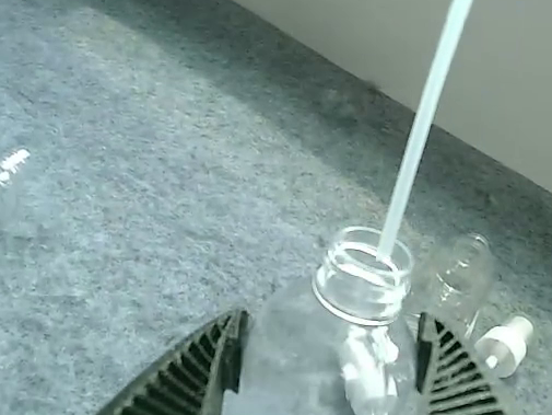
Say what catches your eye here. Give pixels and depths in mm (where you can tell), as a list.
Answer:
- clear bottle (364, 276)
- empty bottle (453, 274): 314 mm

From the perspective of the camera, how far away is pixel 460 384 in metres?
0.10

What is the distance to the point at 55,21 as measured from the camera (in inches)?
17.17

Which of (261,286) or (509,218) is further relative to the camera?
(509,218)

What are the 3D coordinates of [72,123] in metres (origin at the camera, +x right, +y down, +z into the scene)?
(-0.133, -0.055, 0.335)

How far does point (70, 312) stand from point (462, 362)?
0.18 m

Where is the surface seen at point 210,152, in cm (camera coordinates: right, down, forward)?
(-4.5, -3.8, 34.7)

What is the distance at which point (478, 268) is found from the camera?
1.063 ft

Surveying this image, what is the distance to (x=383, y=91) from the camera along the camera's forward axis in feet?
1.65

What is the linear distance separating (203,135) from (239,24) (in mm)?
226

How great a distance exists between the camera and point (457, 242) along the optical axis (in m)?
0.34

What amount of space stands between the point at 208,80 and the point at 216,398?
0.36 m

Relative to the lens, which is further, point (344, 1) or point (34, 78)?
point (344, 1)

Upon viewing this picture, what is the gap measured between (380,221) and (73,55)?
271 mm

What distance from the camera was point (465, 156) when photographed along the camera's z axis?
0.44 m

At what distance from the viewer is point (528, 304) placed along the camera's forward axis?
309 millimetres

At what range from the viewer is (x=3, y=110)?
0.33 meters

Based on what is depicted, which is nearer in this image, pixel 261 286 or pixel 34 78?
pixel 261 286
